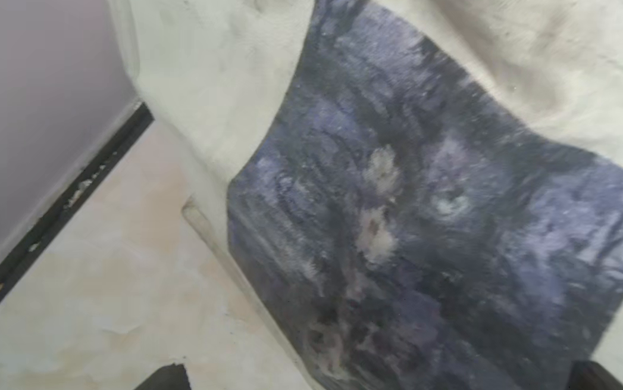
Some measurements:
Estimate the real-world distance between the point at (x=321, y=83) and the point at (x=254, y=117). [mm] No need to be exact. 40 mm
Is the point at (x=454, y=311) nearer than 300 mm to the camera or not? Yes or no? yes
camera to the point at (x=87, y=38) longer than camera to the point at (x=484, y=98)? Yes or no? yes
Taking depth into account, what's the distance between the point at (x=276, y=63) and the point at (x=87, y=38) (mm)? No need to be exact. 307 mm
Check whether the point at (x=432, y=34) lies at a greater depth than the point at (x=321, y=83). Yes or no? no
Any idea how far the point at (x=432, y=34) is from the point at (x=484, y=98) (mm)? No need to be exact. 29 mm
